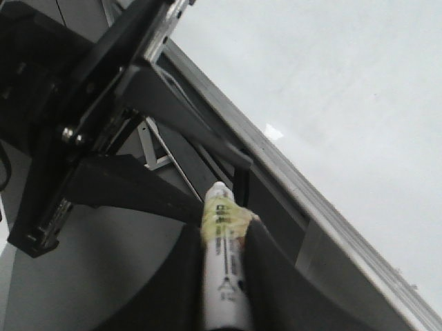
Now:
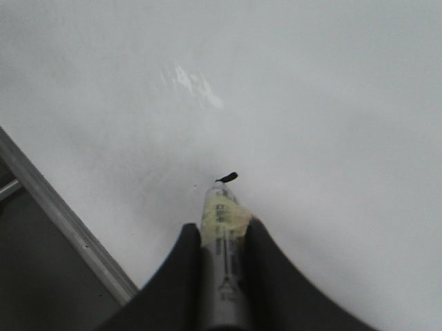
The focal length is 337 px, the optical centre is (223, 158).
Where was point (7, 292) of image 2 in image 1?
[97, 273]
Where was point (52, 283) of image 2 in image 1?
[137, 274]
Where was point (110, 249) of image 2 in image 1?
[289, 151]
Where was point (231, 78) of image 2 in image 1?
[422, 18]
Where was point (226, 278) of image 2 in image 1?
moved
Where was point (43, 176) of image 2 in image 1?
[236, 103]
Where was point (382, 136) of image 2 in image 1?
out of view
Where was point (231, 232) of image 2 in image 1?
moved
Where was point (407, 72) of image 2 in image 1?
out of view
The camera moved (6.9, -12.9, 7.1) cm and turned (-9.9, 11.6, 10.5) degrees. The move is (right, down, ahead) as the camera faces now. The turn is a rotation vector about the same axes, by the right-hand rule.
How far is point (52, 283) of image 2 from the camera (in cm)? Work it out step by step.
Same point in image 1: (137, 274)
Lens distortion: small
Without the rotation = (137, 274) rotated by (9.9, -11.6, -10.5) degrees = (84, 238)
Disparity in y = 238 - 283 = -45 px
Pixels from centre = 238 - 158 = 80 px
Depth = (focal length * move down - pixels from centre * move ahead) / disparity = (337 * (-12.9) - 80 * 7.1) / (-45) = (-4347.3 - 568) / (-45) = -4915.3 / (-45) = 109.2 cm
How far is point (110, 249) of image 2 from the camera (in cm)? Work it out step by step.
Same point in image 1: (289, 151)
Lens distortion: small
Without the rotation = (289, 151) rotated by (9.9, -11.6, -10.5) degrees = (213, 87)
Disparity in y = 87 - 249 = -162 px
Pixels from centre = 87 - 158 = -71 px
Depth = (focal length * move down - pixels from centre * move ahead) / disparity = (337 * (-12.9) - (-71) * 7.1) / (-162) = (-4347.3 - (-504.1)) / (-162) = -3843.2 / (-162) = 23.7 cm
